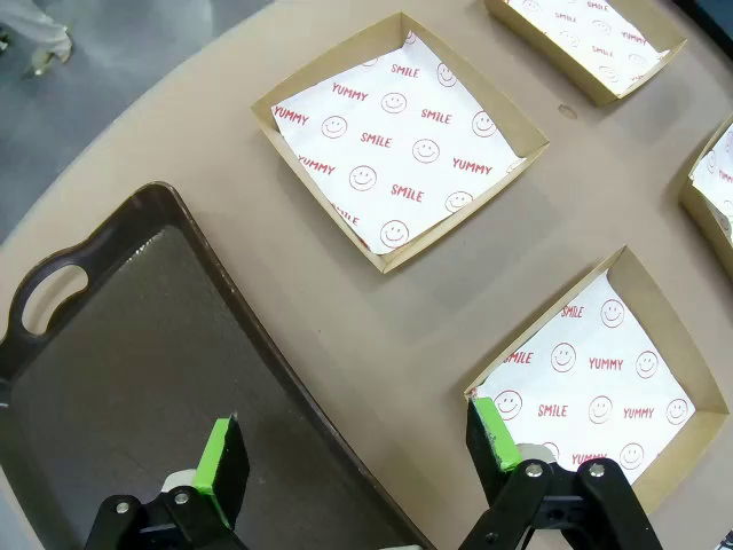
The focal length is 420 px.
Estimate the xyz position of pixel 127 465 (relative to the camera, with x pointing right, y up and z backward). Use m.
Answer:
(-0.165, -0.130, -0.245)

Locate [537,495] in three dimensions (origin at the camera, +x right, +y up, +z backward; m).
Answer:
(0.040, -0.047, -0.078)

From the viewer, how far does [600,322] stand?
23.0cm

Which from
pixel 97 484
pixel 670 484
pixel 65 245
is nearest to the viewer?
pixel 670 484

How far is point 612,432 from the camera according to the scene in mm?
219

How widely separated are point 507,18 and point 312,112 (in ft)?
0.568

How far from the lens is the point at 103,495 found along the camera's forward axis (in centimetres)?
24.2

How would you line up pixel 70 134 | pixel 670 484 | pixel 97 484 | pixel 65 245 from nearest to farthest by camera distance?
1. pixel 670 484
2. pixel 97 484
3. pixel 65 245
4. pixel 70 134

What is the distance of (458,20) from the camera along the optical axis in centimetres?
28.8

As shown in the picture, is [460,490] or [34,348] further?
[34,348]

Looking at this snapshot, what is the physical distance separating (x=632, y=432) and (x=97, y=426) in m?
0.373

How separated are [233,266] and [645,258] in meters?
0.284

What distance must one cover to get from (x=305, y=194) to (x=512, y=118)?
0.478 ft

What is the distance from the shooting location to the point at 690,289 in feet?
0.767

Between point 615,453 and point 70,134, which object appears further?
point 70,134

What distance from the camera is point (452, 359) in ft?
0.800

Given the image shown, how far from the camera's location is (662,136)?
0.838 ft

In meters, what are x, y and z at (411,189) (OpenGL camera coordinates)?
(0.033, 0.059, -0.257)

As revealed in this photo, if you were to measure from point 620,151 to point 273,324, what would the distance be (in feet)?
0.912

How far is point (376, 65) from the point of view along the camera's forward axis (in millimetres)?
267

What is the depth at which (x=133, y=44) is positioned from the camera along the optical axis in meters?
0.921

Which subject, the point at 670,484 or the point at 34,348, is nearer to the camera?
the point at 670,484

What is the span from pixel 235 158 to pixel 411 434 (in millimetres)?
223
